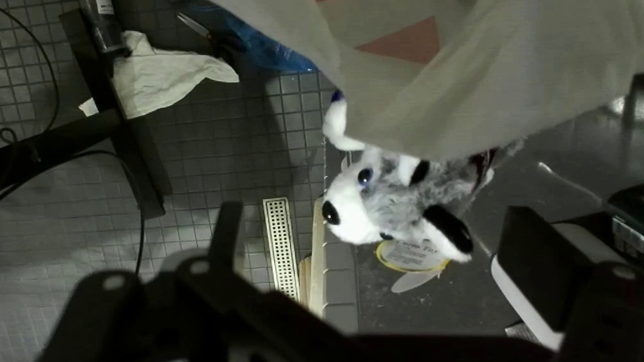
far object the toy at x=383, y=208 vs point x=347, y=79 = The toy at x=383, y=208
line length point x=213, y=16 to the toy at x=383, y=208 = 115.6 cm
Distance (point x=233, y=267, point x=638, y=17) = 10.7 cm
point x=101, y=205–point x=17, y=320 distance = 52.4 cm
